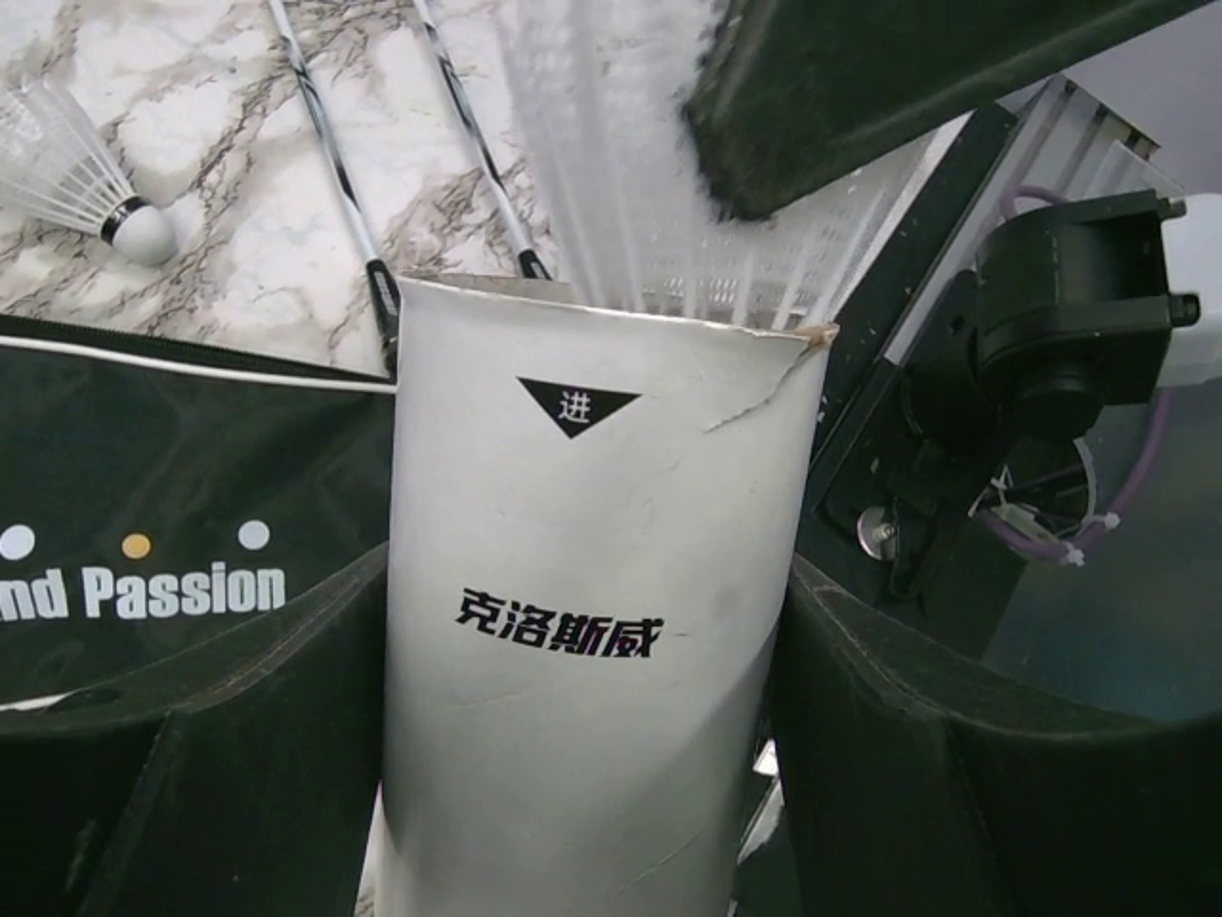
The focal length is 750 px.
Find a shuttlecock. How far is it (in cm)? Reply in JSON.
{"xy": [62, 176], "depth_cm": 31.8}
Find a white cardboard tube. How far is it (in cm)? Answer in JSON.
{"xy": [562, 782], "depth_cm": 9.6}
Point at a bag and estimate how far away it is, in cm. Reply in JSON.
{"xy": [188, 486], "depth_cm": 27.2}
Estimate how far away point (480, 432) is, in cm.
9.1
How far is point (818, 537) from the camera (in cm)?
38.8
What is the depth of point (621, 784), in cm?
9.7
